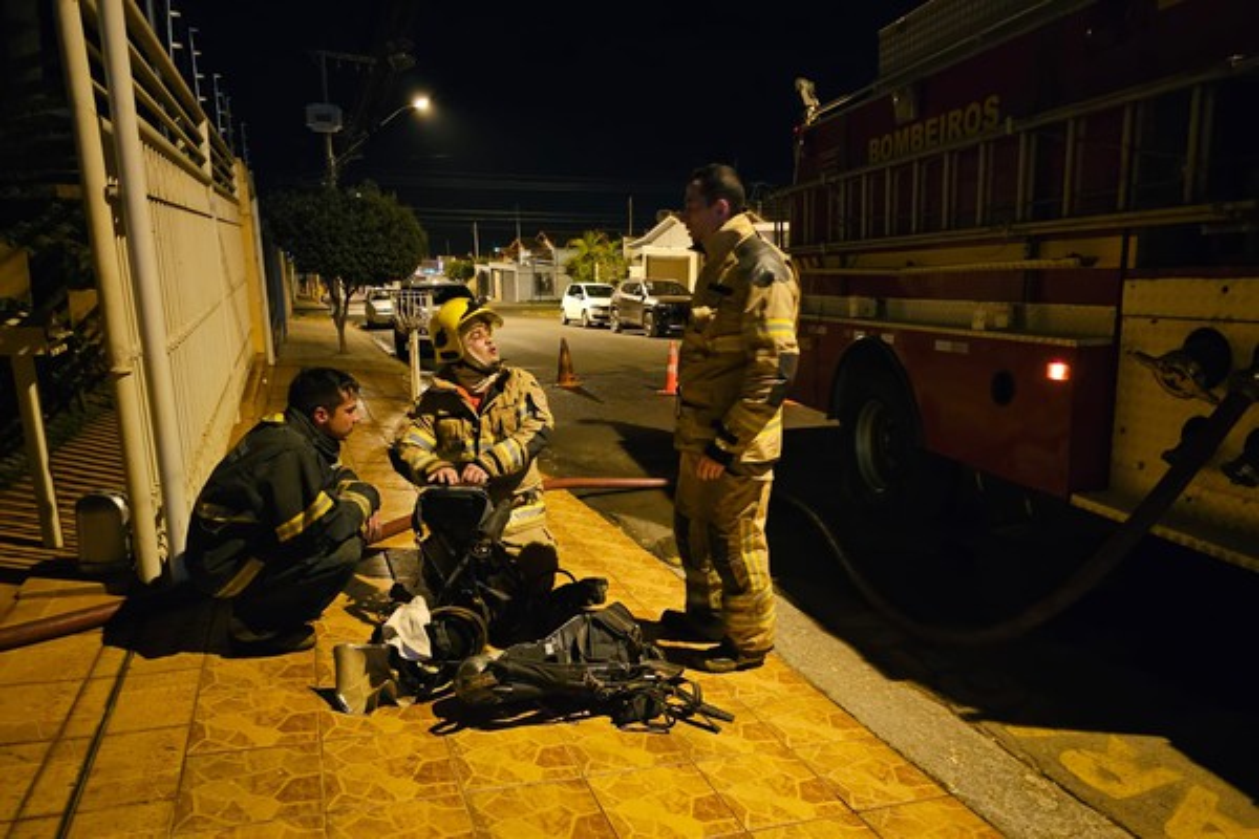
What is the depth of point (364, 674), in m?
2.982
